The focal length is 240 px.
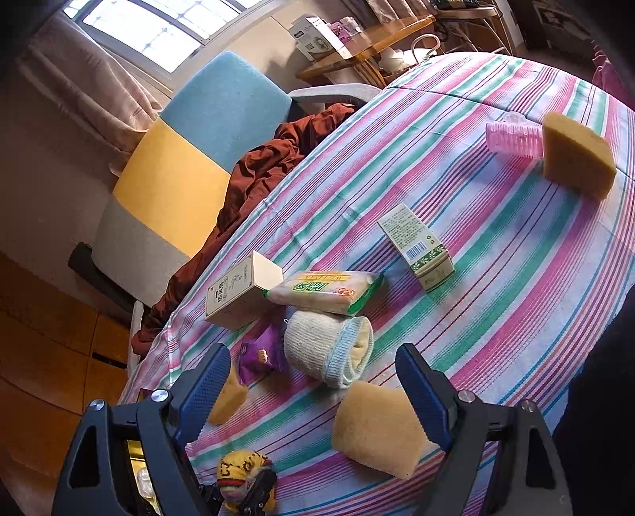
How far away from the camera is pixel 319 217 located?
304 millimetres

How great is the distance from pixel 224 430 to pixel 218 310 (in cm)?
15.1

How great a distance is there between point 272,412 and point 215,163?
854 mm

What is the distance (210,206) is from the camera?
0.86 meters

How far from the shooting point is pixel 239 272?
273 mm

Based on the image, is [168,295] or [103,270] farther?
[103,270]

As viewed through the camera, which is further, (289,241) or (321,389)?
(289,241)

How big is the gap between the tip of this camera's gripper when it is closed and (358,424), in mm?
63

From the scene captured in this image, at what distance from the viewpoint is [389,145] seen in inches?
10.99

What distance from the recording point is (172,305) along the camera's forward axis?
494mm

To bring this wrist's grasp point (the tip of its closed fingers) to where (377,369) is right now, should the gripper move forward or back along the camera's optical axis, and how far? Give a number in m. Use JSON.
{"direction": "forward", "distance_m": 0.047}

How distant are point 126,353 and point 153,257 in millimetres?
733

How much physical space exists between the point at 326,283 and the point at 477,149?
0.22 meters

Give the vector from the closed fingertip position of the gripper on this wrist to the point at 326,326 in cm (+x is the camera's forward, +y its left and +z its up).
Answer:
(5.2, -1.0, -0.1)

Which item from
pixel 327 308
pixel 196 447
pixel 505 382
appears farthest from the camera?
pixel 196 447

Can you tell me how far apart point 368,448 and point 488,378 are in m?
0.09

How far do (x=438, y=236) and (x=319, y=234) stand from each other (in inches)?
5.63

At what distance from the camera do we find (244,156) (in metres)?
0.54

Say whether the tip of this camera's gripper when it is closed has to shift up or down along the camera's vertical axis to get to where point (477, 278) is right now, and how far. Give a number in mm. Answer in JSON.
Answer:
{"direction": "up", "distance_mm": 35}

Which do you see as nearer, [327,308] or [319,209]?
[327,308]

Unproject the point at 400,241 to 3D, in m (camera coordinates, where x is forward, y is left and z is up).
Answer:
(0.178, -0.068, 0.027)

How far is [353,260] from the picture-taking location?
0.24 metres

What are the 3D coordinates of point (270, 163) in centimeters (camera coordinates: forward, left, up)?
(55.4, 10.2, 28.1)

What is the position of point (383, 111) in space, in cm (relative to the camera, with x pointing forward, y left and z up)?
(32.3, -11.7, 27.3)

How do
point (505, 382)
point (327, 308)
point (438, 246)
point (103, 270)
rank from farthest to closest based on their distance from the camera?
point (103, 270), point (327, 308), point (438, 246), point (505, 382)

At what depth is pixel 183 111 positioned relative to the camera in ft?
2.14

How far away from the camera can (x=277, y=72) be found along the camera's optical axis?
0.87 metres
